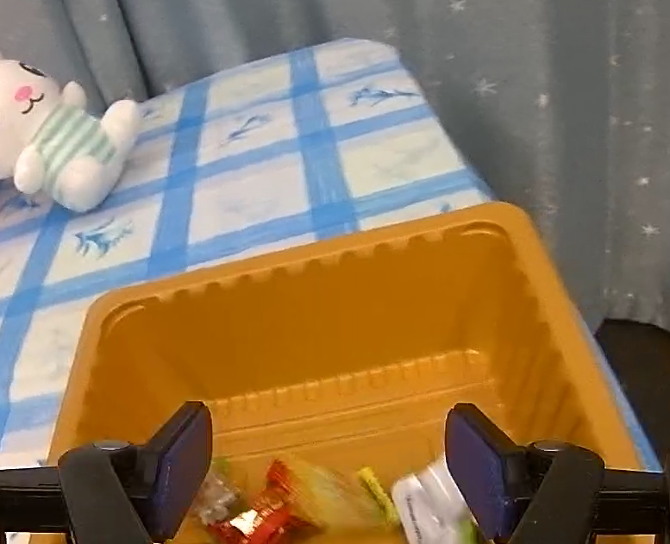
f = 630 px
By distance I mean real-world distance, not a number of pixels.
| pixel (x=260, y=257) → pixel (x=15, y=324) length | 222 mm |
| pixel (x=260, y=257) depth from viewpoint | 306 mm |
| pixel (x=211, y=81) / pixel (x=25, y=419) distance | 441 mm |
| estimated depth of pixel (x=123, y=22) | 677 mm |
